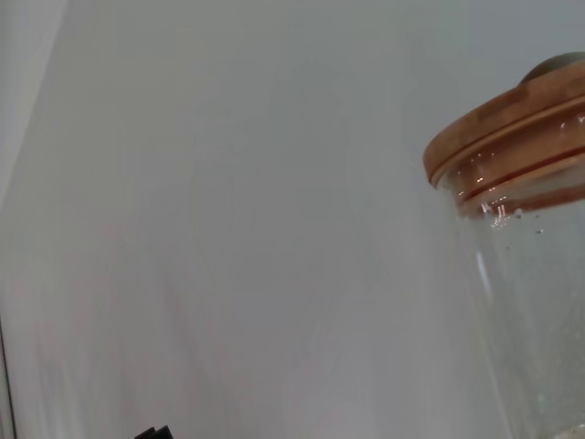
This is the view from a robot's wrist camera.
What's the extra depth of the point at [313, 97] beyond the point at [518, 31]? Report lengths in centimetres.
17.8 centimetres
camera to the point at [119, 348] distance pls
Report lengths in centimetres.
101.3 centimetres
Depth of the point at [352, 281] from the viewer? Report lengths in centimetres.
49.4 centimetres
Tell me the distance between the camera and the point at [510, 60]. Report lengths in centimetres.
34.1 centimetres
